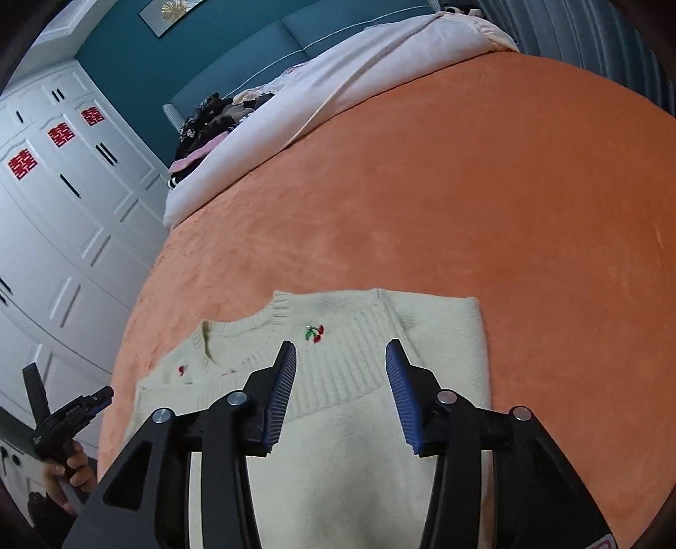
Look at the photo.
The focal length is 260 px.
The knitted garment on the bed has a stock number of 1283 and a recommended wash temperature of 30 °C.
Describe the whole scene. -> A cream knitted garment lies folded on a bed with an orange cover, in front of the black jaws of a gripper. A pale cover is pulled back near the headboard, with a pile of dark and pink fabric beside it. White wardrobes with red decorations stand to the left against a teal wall, and a hand holds another gripper at the lower left.
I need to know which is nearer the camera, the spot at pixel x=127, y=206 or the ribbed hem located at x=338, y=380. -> the ribbed hem located at x=338, y=380
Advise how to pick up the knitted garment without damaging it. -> Grip a thick fold gently and lift slowly so the knit doesn't snag or stretch.
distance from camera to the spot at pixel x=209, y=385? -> 27.0 centimeters
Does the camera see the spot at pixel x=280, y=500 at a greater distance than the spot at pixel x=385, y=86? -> nope
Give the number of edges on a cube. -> 12 edges
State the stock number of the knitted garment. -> 1283
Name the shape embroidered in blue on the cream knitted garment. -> It's red and green cherries, not blue.
